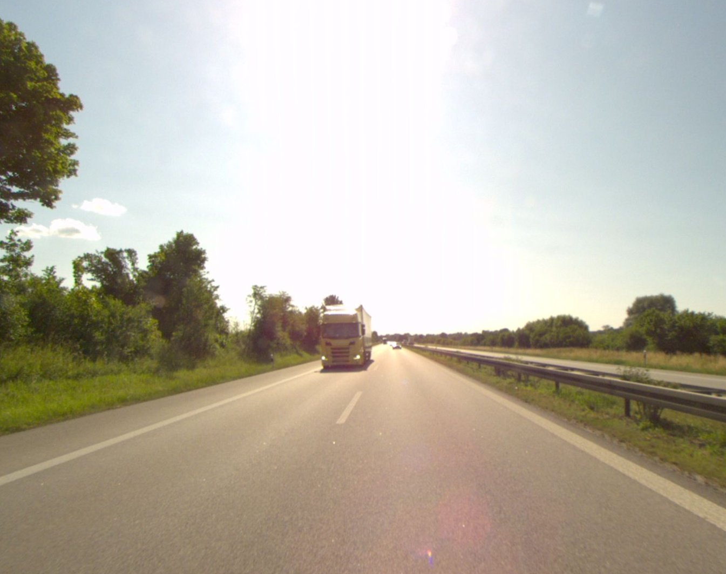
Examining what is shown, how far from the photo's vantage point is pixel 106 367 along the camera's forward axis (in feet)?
65.8

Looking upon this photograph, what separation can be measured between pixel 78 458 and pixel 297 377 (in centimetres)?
1629

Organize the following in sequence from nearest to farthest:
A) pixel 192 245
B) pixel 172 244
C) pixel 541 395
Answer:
pixel 541 395, pixel 192 245, pixel 172 244

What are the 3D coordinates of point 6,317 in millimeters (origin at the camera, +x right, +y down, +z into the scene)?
(-10742, 1013, 15821)

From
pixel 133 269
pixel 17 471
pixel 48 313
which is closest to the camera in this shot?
pixel 17 471

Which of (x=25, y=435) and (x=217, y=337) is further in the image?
(x=217, y=337)

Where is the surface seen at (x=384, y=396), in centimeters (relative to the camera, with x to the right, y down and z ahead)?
(68, 329, 1430)

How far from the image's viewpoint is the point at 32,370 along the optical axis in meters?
15.9

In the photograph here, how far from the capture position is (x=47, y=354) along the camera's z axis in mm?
17185

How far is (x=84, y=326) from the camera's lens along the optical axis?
20.5 meters

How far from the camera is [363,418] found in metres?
10.6

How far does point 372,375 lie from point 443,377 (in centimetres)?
426

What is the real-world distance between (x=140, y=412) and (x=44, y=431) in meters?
2.46

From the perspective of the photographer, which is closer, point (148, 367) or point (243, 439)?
point (243, 439)

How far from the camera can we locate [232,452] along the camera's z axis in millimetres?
7619

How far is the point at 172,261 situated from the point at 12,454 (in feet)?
93.5

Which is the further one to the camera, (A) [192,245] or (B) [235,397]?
(A) [192,245]

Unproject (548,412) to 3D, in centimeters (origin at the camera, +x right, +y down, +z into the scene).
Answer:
(390, 264, 977)

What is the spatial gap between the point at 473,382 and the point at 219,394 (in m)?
9.01

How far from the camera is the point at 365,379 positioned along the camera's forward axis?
21183 mm

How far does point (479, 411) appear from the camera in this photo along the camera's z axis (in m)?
10.6

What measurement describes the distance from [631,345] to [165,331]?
45.3m

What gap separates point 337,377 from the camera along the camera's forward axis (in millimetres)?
22634
